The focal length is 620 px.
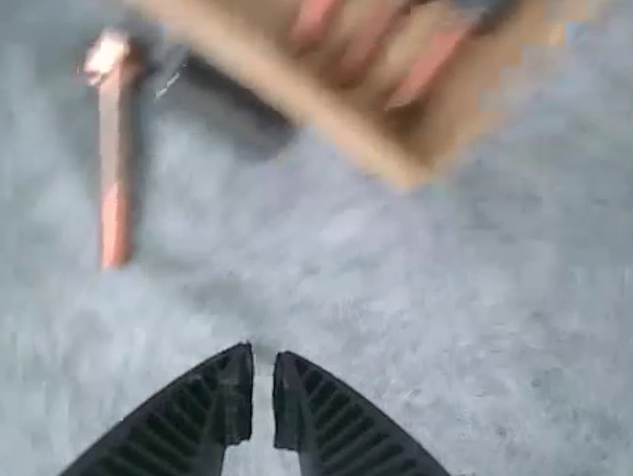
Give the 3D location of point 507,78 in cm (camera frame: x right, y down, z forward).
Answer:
(4.7, -3.9, 15.6)

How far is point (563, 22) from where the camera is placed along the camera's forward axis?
0.151 metres

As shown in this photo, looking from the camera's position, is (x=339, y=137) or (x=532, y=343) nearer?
(x=339, y=137)

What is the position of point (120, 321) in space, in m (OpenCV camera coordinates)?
(-0.066, 0.028, 0.208)

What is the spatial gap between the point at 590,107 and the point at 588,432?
114mm

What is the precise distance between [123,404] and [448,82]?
0.152m

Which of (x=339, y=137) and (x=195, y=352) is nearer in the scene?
(x=339, y=137)

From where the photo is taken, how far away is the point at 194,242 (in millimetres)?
201

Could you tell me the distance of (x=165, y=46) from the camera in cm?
18.6

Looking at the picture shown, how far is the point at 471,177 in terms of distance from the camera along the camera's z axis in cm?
19.7

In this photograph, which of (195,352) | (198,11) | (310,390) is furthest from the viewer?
(195,352)

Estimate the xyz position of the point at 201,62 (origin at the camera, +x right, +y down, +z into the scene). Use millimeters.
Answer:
(-34, -52, 187)

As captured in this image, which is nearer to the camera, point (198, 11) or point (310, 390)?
point (310, 390)

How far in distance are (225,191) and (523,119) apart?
0.309 ft

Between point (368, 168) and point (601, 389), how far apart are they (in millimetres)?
114

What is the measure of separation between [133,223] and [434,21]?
4.29 inches

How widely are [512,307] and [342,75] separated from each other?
95 millimetres

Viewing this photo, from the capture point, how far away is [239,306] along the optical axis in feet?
0.683

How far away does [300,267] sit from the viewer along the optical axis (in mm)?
205

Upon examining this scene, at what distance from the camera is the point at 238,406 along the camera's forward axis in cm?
11.0

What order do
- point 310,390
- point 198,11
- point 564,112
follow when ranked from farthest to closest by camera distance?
point 564,112 > point 198,11 > point 310,390

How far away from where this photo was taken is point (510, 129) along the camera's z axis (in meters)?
0.193

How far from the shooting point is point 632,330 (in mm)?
211
